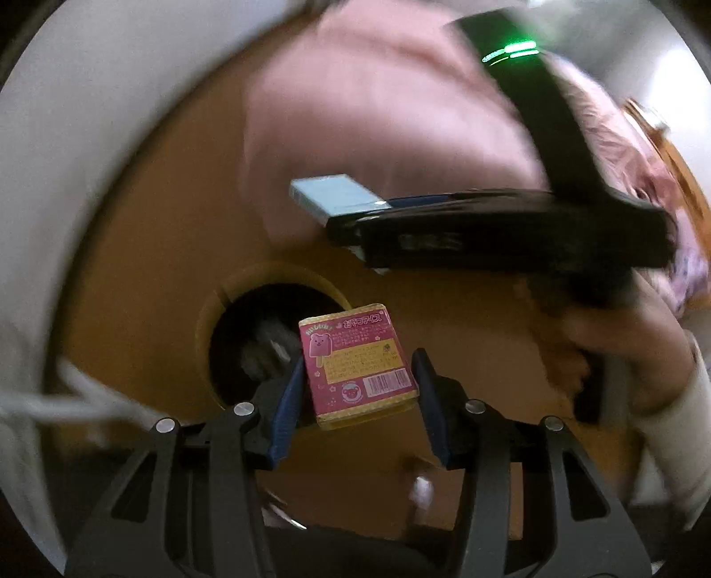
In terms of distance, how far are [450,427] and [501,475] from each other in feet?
0.075

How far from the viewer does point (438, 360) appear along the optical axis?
1.498 feet

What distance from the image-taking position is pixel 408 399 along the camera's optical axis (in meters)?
0.097

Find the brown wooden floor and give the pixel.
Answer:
[147, 249]

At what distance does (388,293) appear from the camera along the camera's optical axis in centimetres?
47.5

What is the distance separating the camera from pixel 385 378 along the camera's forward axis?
0.105 meters

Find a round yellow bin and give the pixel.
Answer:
(209, 320)

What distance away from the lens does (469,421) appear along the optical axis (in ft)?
0.227

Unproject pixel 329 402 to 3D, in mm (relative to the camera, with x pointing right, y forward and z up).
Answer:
(-12, 102, -44)

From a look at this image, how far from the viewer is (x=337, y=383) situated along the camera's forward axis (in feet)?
0.349

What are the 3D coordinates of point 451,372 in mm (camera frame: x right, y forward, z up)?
(167, 454, -144)

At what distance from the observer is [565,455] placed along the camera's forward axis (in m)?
0.047

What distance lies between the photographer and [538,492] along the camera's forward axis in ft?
0.143
